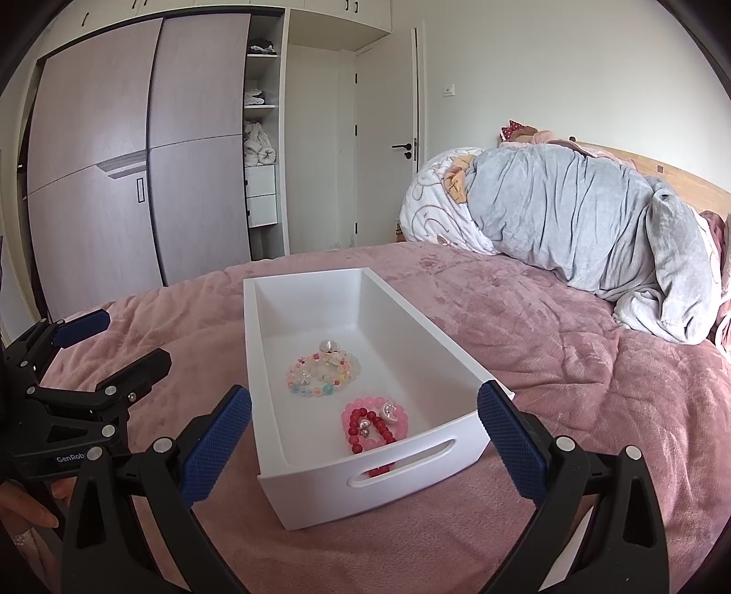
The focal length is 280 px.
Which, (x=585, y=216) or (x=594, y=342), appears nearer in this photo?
(x=594, y=342)

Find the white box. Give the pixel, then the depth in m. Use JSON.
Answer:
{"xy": [283, 329], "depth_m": 0.409}

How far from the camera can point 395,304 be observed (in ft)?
1.068

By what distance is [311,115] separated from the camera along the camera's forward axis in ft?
6.592

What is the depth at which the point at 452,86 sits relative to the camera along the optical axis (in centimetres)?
132.3

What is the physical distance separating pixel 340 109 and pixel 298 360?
2.548 meters

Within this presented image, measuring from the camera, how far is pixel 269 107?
4.620 ft

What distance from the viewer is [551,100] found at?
87.8 cm

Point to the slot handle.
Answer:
(402,464)

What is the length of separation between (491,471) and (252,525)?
0.690 ft

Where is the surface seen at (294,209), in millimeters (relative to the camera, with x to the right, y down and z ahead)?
(-609, -820, 2288)

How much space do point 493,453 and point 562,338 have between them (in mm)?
320

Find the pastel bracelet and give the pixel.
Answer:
[322, 373]

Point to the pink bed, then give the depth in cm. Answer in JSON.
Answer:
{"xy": [526, 347], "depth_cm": 40.5}

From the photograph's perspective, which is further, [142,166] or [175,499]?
[142,166]

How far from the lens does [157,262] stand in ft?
4.292

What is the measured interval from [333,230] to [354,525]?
8.593ft

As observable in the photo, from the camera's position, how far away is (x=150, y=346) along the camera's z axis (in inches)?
13.77

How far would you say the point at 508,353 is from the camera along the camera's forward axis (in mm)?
396

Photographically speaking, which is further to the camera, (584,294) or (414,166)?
(414,166)

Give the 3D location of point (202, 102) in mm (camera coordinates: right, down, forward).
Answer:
(-947, -1168, 1107)
